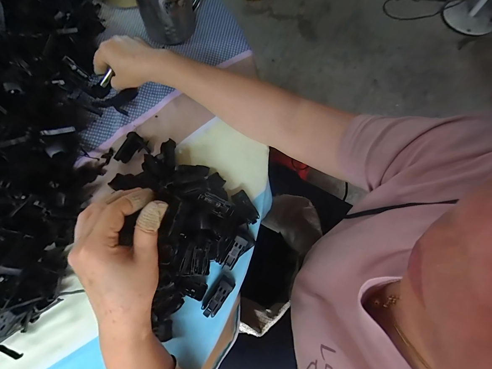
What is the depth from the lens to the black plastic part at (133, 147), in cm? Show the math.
Edges: (135, 132), (118, 161)
Physical size across the view ≈ 5.0 cm
Size in the image = √((135 - 118)² + (161 - 132)²) = 34 px
Focal length ≈ 240 px
Distance = focal length × physical size / size in the image = 240 × 5.0 / 34 = 35.3 cm
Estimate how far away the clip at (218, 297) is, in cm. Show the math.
Edges: (231, 275), (203, 315)
Physical size across the view ≈ 6.0 cm
Size in the image = √((231 - 203)² + (315 - 275)²) = 49 px
Distance = focal length × physical size / size in the image = 240 × 6.0 / 49 = 29.4 cm
